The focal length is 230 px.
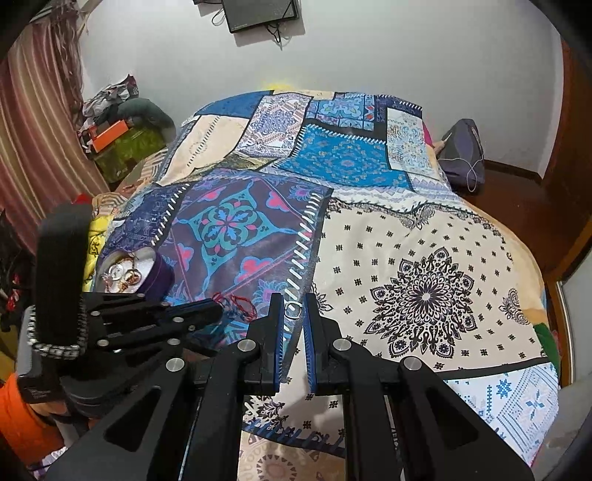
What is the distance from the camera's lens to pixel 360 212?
238 millimetres

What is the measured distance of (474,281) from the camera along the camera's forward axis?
149 mm

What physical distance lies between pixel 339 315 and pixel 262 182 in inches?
7.90

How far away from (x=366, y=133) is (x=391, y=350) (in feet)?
1.825

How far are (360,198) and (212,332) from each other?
234mm

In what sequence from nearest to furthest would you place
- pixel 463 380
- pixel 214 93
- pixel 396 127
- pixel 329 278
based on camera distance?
1. pixel 463 380
2. pixel 329 278
3. pixel 396 127
4. pixel 214 93

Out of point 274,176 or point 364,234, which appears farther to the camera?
point 274,176

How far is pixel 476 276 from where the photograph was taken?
0.150 metres

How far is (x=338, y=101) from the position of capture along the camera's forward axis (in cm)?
58.1

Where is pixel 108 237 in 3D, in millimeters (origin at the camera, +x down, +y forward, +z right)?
(-15, 351, -355)

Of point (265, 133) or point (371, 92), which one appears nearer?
point (265, 133)

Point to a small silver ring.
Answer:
[293,309]

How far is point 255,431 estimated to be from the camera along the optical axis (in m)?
0.130

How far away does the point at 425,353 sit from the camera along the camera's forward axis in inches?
4.71

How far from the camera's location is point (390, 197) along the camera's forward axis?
0.303 meters

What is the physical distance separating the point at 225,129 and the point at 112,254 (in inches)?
19.94

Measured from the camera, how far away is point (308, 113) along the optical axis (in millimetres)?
568

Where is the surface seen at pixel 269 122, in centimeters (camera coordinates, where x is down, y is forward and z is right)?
(-35.0, 58.7, -5.3)
